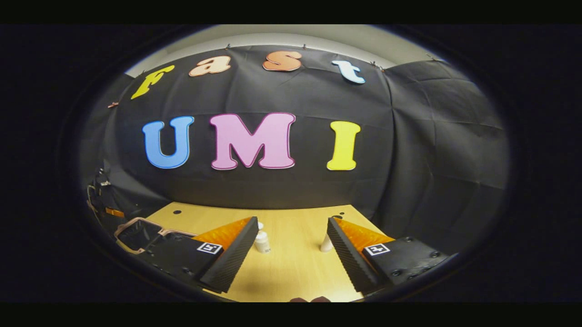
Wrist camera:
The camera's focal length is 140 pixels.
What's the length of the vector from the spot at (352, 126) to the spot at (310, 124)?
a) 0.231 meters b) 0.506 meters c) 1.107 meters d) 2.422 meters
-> a) 0.231 meters
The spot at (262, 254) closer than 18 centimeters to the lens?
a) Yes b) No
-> b) No
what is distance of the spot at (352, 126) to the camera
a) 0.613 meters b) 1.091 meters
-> a) 0.613 meters
